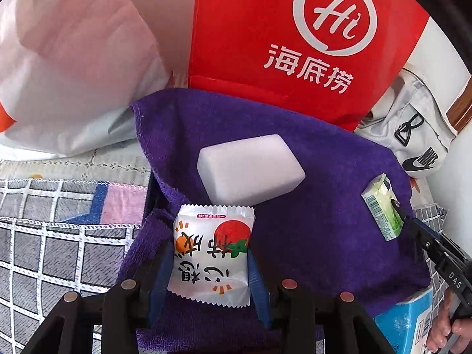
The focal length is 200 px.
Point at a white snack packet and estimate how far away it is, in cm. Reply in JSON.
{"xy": [210, 235], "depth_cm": 11.7}
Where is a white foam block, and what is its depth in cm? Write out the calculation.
Pixel: (250, 171)
Opposite edges: (244, 139), (258, 203)
Size in the image = √((258 − 244)² + (203 − 139)²) = 66 px
Physical size ≈ 5.3 cm
Depth = focal length × physical size / size in the image = 200 × 5.3 / 66 = 16.1 cm
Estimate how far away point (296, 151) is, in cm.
19.8
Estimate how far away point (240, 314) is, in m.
0.116
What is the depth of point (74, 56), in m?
0.074
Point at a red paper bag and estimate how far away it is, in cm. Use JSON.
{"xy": [308, 41], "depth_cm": 11.6}
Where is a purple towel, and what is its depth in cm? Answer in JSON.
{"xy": [324, 240], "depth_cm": 16.5}
